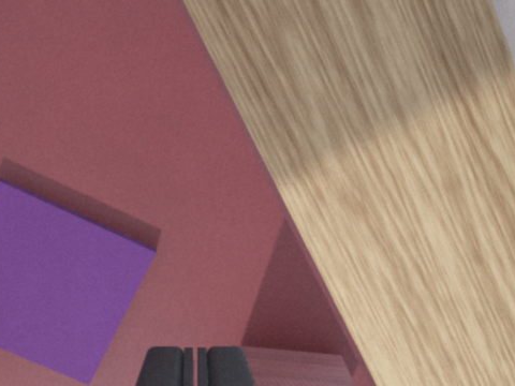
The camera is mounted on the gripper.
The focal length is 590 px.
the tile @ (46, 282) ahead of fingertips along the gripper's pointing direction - 2 inches
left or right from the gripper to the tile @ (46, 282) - Left
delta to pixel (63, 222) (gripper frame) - 2 inches left, then 1 inch up, then 2 inches forward
